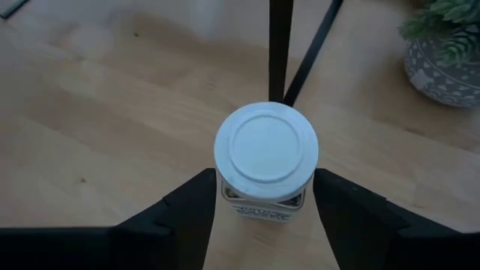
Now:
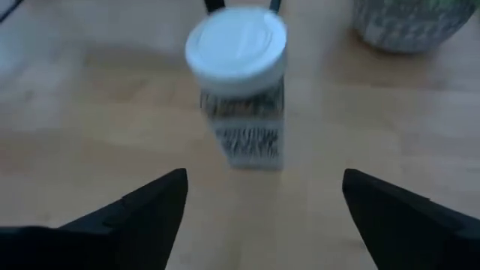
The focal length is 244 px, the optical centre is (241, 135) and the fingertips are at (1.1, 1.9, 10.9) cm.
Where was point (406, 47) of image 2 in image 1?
[449, 101]
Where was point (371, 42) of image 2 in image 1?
[416, 86]
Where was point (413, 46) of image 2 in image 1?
[457, 102]
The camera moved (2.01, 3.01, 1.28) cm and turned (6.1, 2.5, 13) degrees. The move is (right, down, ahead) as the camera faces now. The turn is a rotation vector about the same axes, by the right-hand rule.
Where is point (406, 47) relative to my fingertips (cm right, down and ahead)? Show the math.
In image 1: (449, 101)
Lens distortion: small
Without the rotation = (449, 101) rotated by (-6.1, -2.5, -13) degrees = (419, 85)
Shift in y = 85 − 47 = 38 px
Pixels from centre = 85 − 135 = -50 px
Depth = (focal length × move down − pixels from centre × move ahead) / shift = (244 × 3.01 − (-50) × 1.28) / 38 = (734.44 − (-64)) / 38 = 798.44 / 38 = 21.0 cm
Right of the camera ≈ 14.4 cm
Down from the camera ≈ -7.7 cm
Offset = (right, down, depth) − fingertips = (14.4, -7.7, 21.0) − (1.1, 1.9, 10.9) = (13.3, -9.6, 10.1) cm
If I closed now, would that point be between the fingertips? no
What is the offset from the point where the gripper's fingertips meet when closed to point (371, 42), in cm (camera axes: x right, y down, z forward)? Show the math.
In image 1: (416, 86)
Lens distortion: small
Without the rotation = (416, 86) rotated by (-6.1, -2.5, -13) degrees = (385, 79)
Shift in y = 79 − 42 = 37 px
Pixels from centre = 79 − 135 = -56 px
Depth = (focal length × move down − pixels from centre × move ahead) / shift = (244 × 3.01 − (-56) × 1.28) / 37 = (734.44 − (-71.68)) / 37 = 806.12 / 37 = 21.8 cm
Right of the camera ≈ 11.8 cm
Down from the camera ≈ -8.5 cm
Offset = (right, down, depth) − fingertips = (11.8, -8.5, 21.8) − (1.1, 1.9, 10.9) = (10.7, -10.4, 10.9) cm
If I closed now, would that point be between the fingertips? no
